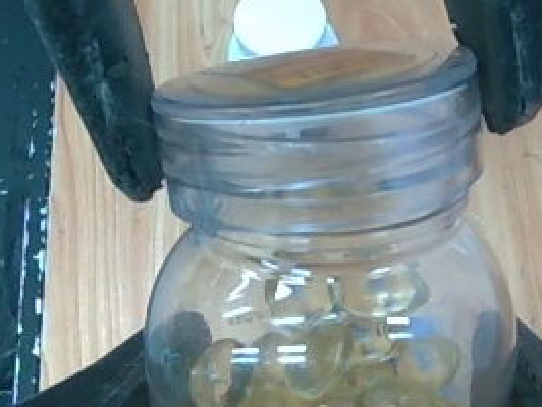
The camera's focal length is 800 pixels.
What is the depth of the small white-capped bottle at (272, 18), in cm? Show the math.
True size ~ 3.7 cm
Edge pixels: (236, 24), (324, 10)
Apparent size = sqrt((324 - 236)**2 + (24 - 10)**2) = 89 px
Depth = focal length * true size / apparent size = 800 * 3.7 / 89 = 33.3 cm
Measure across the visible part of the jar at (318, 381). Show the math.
True size ~ 4.6 cm
Edge pixels: (149, 381), (510, 381)
Apparent size = 510 - 149 = 361 px
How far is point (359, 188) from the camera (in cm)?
8.4
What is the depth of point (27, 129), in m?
0.406
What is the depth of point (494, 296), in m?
0.100
